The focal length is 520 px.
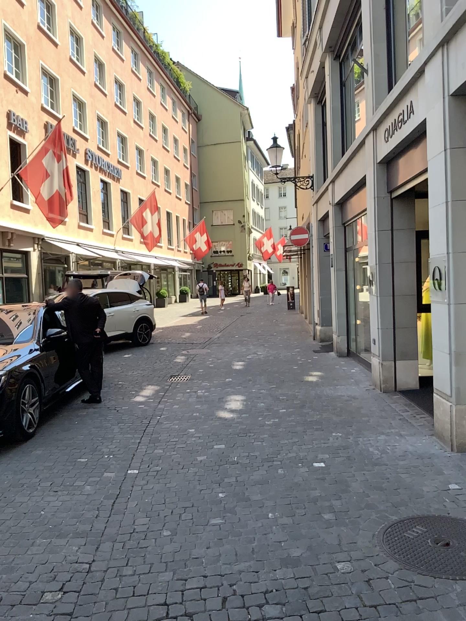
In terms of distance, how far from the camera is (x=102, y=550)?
319 cm

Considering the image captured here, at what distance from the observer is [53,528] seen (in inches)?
138

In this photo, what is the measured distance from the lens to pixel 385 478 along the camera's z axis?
404 centimetres

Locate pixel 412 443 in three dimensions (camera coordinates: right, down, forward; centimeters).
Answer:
(165, 125, 478)

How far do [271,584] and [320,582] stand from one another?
255mm

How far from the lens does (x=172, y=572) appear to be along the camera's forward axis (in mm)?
2914

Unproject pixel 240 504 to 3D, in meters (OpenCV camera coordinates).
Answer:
(0.05, 1.41, 3.72)

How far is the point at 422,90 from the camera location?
16.4 ft

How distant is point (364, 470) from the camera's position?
4219 mm

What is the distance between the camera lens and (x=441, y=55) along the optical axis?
4.55 metres

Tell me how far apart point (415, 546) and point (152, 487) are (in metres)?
2.04

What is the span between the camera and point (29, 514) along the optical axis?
147 inches

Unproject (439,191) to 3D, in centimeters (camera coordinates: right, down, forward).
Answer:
(182, -104, 461)

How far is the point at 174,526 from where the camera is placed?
3.45 metres
